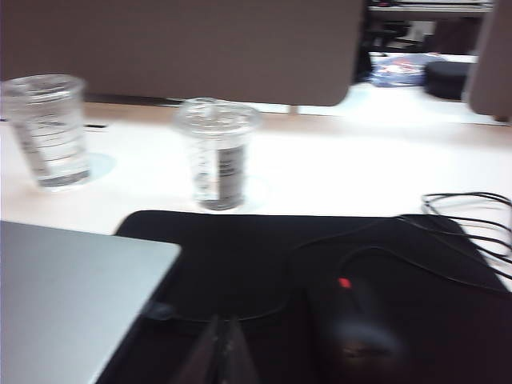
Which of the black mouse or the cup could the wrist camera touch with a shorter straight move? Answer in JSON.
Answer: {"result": "the black mouse"}
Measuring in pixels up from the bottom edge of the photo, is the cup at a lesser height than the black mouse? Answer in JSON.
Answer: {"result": "no"}
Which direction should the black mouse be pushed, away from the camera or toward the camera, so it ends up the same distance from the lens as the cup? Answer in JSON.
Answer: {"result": "away from the camera"}
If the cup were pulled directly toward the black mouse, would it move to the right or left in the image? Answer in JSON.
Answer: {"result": "right"}
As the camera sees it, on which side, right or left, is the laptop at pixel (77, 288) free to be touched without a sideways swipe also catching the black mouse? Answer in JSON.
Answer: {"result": "left"}
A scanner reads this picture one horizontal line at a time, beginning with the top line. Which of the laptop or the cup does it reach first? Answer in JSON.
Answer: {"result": "the cup"}
